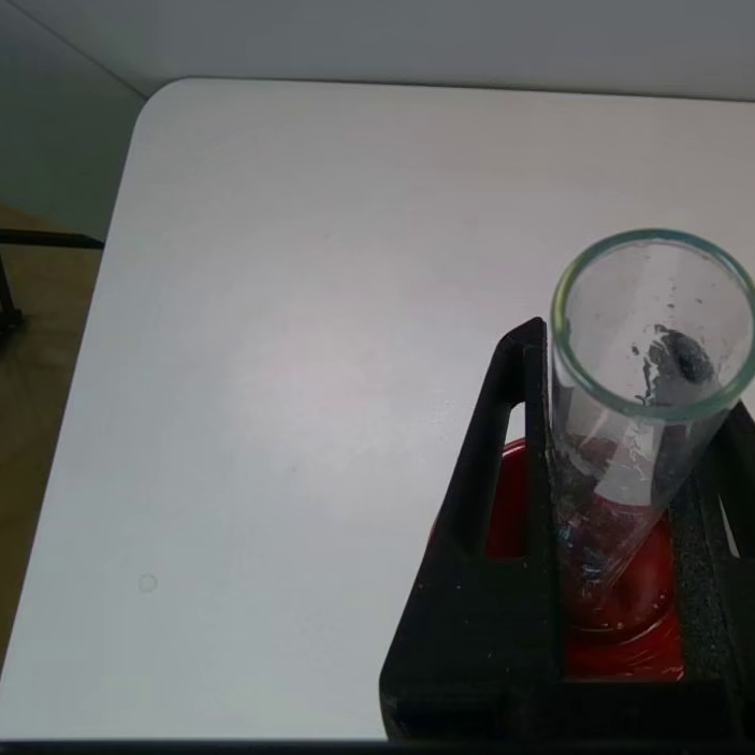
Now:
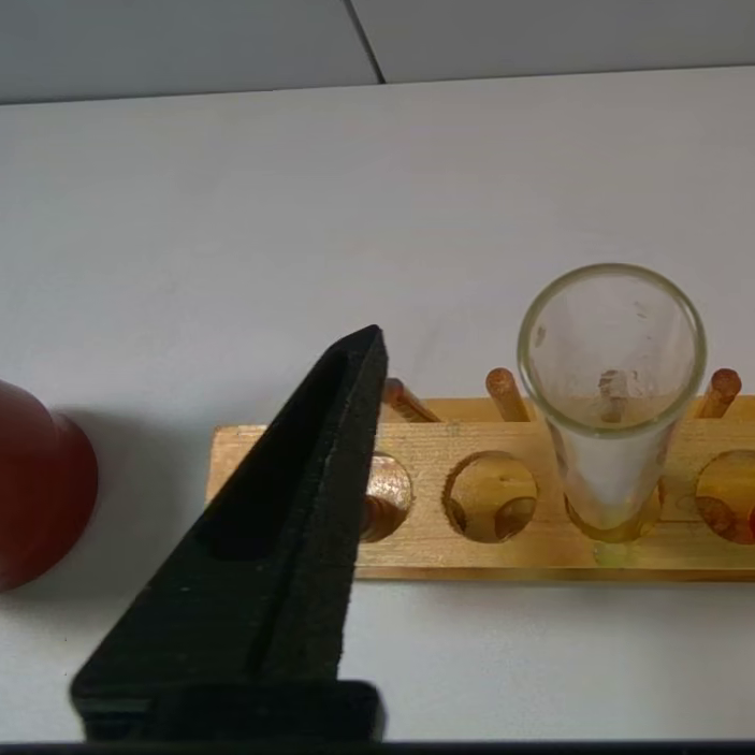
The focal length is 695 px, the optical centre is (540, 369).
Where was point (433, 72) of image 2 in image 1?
out of view
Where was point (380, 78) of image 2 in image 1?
out of view
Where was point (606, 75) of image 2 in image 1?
out of view
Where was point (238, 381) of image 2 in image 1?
out of view
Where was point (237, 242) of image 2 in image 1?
out of view
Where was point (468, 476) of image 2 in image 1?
out of view
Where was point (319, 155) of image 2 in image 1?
out of view
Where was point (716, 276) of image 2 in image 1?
out of view
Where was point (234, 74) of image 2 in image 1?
out of view
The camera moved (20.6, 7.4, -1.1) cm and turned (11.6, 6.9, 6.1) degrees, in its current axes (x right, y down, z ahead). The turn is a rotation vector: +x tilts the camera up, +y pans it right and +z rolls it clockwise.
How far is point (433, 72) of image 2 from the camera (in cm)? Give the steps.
In image 1: out of view, so can't triangulate
Estimated depth ~ 31.7 cm
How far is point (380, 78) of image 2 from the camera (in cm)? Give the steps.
In image 1: out of view, so can't triangulate
Estimated depth ~ 32.4 cm
